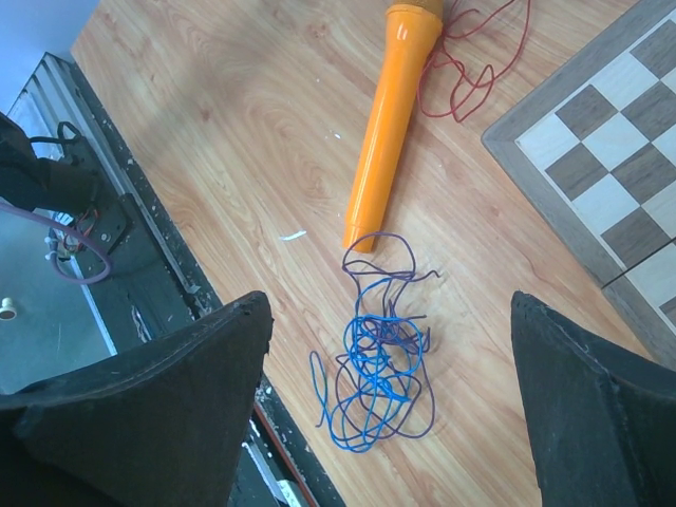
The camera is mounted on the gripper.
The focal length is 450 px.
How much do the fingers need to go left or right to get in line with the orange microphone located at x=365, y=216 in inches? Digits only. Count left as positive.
1.0
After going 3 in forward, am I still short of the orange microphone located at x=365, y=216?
yes
